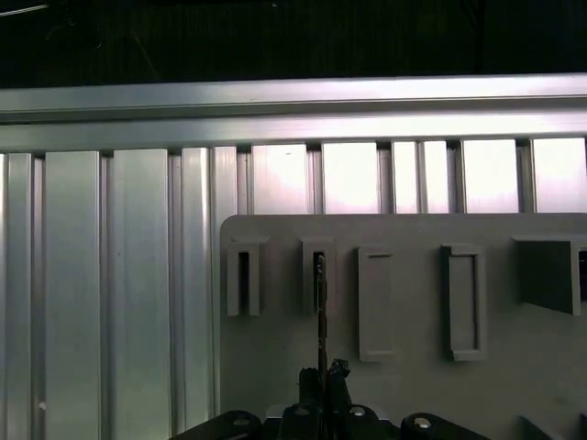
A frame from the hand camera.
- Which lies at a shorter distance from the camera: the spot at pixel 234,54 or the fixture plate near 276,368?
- the fixture plate near 276,368
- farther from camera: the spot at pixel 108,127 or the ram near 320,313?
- the spot at pixel 108,127
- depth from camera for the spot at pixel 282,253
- roughly 19.7 cm
